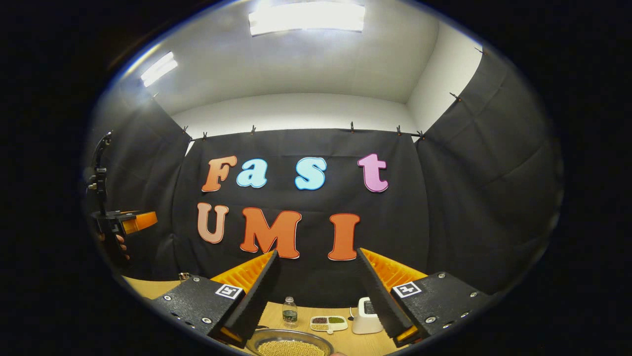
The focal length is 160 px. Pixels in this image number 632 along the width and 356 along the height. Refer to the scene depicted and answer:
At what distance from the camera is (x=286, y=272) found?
0.631 m

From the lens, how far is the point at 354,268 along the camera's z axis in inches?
24.74
